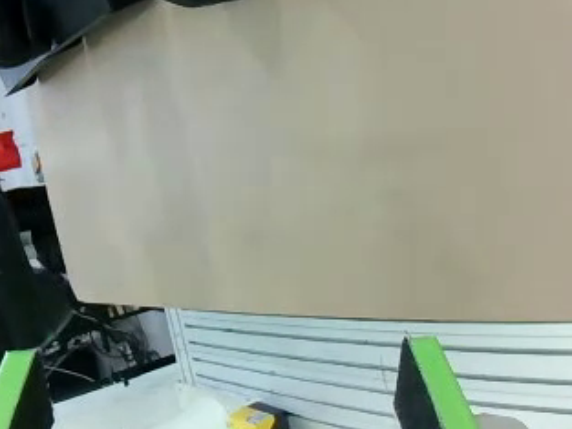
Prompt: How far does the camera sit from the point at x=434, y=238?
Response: 480 mm

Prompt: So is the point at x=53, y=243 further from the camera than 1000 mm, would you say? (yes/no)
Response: Yes

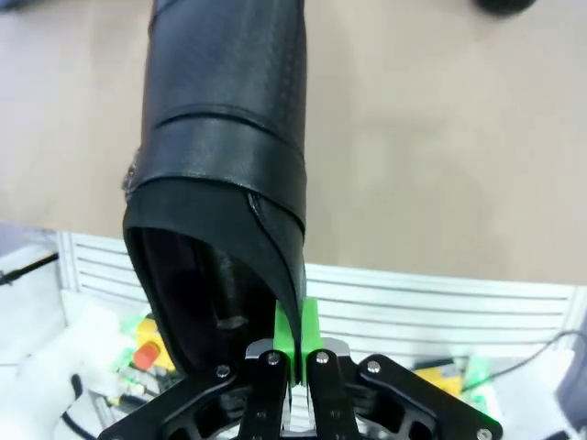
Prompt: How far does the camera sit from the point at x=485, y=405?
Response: 445 mm

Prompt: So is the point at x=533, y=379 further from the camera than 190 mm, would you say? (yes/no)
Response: Yes

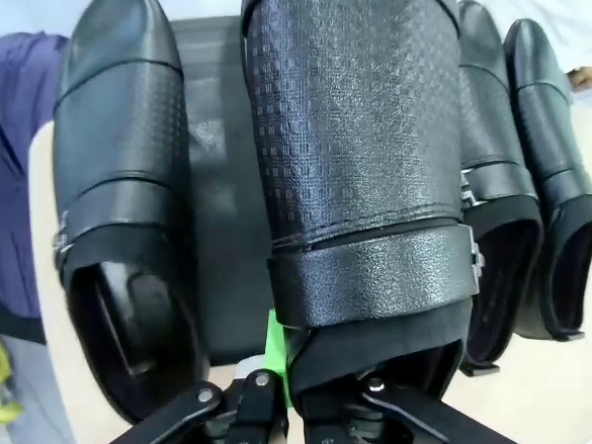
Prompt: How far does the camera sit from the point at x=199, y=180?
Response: 243 mm

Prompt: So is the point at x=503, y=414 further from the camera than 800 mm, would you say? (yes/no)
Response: No

